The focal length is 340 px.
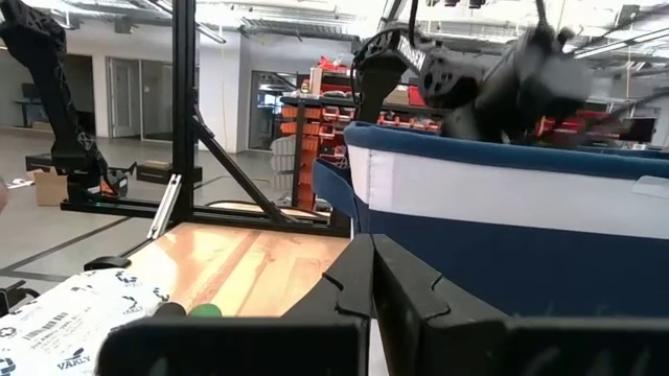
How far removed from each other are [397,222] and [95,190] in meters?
0.840

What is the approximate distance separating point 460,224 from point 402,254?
3.12 inches

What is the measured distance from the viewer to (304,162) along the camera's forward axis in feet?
7.400

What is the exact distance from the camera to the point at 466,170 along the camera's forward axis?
0.148m

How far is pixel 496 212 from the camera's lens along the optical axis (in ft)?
0.499

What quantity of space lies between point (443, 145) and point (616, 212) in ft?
0.276

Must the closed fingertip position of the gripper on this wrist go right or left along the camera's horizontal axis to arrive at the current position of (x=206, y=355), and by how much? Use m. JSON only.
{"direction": "left", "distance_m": 0.024}

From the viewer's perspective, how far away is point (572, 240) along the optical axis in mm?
154

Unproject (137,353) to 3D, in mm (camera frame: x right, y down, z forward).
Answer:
(-20, 17, 34)

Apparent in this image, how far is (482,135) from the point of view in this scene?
11.60 inches

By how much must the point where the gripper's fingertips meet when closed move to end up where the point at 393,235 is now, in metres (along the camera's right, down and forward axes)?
(0.016, 0.003, 0.049)

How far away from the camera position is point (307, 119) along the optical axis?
91.40 inches

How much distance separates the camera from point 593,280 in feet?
0.521

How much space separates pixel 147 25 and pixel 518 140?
4858 millimetres

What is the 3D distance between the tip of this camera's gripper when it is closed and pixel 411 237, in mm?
54

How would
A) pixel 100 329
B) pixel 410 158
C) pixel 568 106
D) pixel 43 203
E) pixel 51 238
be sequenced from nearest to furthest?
pixel 410 158
pixel 568 106
pixel 100 329
pixel 51 238
pixel 43 203

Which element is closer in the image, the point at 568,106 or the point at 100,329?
the point at 568,106

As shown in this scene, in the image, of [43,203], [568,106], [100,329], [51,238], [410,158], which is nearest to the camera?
[410,158]

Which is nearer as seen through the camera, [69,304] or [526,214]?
[526,214]

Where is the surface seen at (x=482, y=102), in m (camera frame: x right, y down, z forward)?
(0.126, -0.074, 0.289)

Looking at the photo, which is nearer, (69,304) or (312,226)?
(69,304)

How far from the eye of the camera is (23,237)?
2238 millimetres

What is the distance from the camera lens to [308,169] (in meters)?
2.214

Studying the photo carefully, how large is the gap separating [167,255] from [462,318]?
612 mm

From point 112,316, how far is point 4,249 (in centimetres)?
252.4

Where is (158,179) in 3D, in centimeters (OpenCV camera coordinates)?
(-174.0, -9.1, 329.1)

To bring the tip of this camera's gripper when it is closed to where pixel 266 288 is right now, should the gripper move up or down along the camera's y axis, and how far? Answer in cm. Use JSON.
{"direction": "down", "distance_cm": 13.1}
